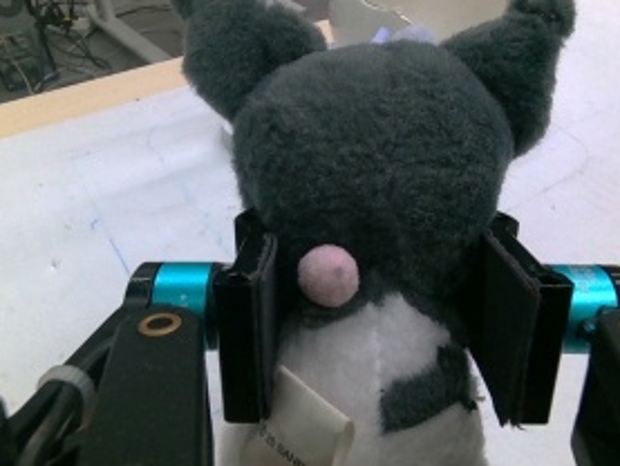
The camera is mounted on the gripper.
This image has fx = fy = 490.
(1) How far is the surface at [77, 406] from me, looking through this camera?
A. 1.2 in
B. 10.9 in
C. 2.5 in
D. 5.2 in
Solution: C. 2.5 in
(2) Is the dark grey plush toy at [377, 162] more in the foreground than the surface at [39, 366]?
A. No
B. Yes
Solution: B. Yes
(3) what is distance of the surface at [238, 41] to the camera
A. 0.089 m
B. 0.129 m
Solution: A. 0.089 m
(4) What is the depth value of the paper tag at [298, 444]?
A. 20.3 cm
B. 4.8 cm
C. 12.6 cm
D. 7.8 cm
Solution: D. 7.8 cm
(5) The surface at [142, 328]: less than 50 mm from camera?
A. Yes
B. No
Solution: B. No
